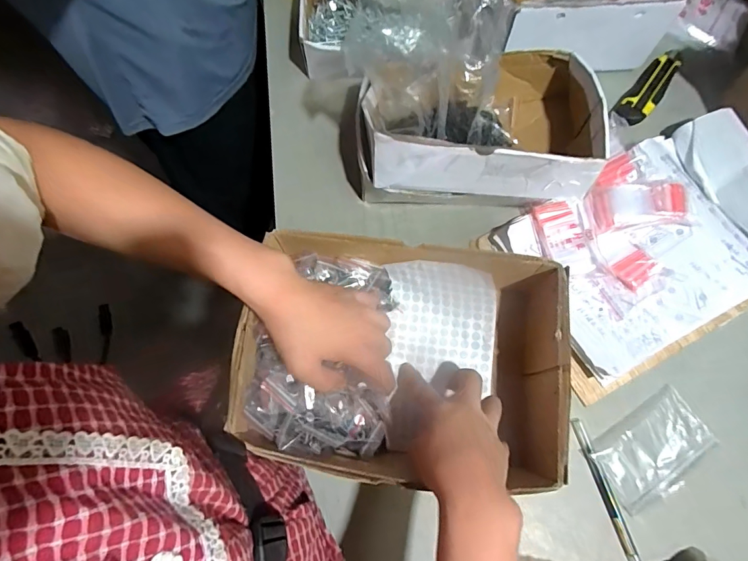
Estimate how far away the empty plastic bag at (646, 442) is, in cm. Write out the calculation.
Edges: (614, 494), (706, 424)
Real size ≈ 12.2 cm
Size in the image = sqrt((706 - 614)^2 + (494 - 424)^2) = 116 px
Focal length ≈ 420 px
Distance = focal length * real size / size in the image = 420 * 12.2 / 116 = 44.2 cm
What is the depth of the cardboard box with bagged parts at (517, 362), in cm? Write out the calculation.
Edges: (230, 362), (570, 362)
Real size ≈ 34.5 cm
Size in the image = 570 - 230 = 340 px
Distance = focal length * real size / size in the image = 420 * 34.5 / 340 = 42.6 cm
